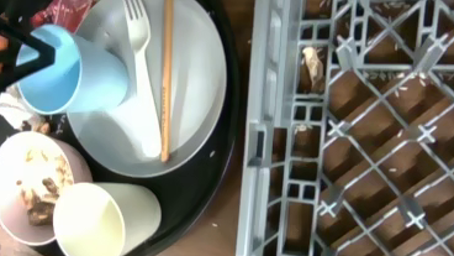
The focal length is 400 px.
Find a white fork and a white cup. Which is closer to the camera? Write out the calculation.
White fork: pixel (138, 22), depth: about 40.7 cm
White cup: pixel (107, 213), depth: about 36.9 cm
Comparison: 36.9 < 40.7
Answer: white cup
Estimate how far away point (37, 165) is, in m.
0.452
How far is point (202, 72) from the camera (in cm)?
38.7
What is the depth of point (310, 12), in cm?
34.3
